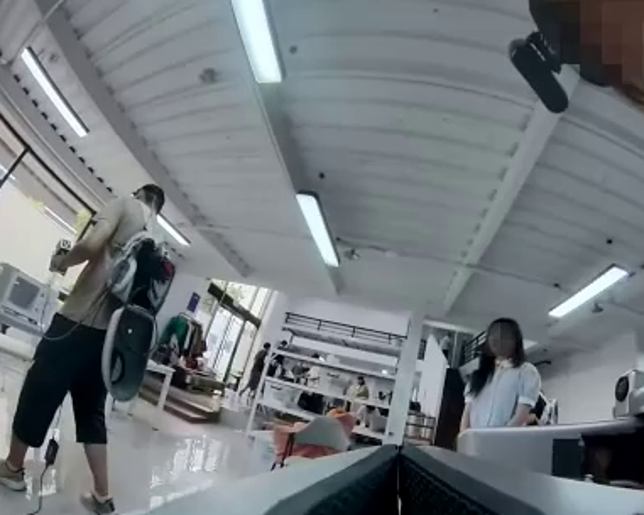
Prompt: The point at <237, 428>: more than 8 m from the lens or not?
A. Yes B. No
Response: B

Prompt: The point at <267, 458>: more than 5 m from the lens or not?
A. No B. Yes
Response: A

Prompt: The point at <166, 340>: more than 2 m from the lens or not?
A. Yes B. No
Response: A

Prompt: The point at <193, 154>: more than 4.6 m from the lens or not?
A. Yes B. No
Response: B

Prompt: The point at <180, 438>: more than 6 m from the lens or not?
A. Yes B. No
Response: B

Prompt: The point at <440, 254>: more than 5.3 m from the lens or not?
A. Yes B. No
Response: B

